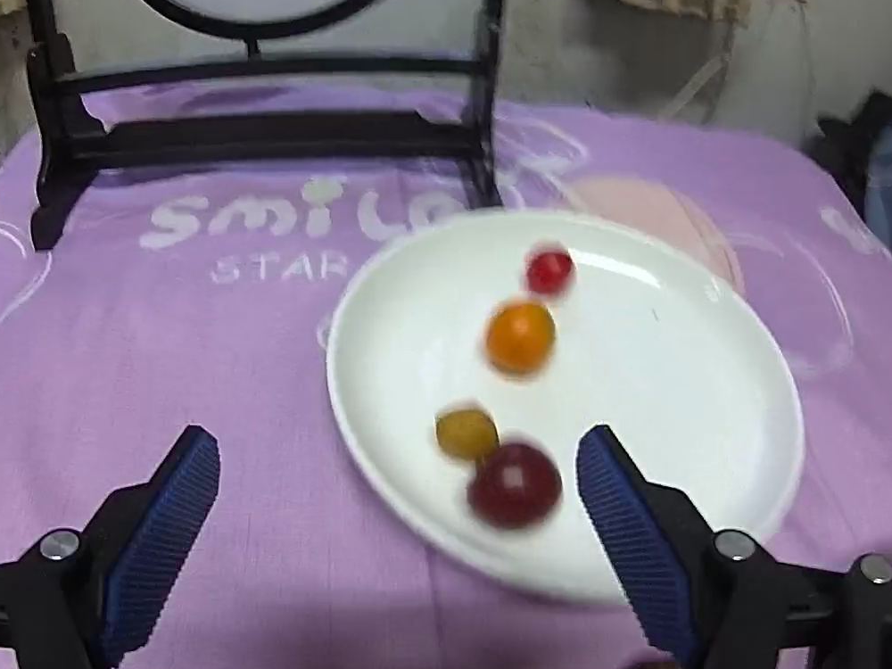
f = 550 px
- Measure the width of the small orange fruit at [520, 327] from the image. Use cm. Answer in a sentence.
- A grasp on the small orange fruit at [520, 327] requires a jaw opening of about 4 centimeters.
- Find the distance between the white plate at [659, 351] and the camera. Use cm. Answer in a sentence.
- In this image, the depth of the white plate at [659, 351] is roughly 30 centimeters.
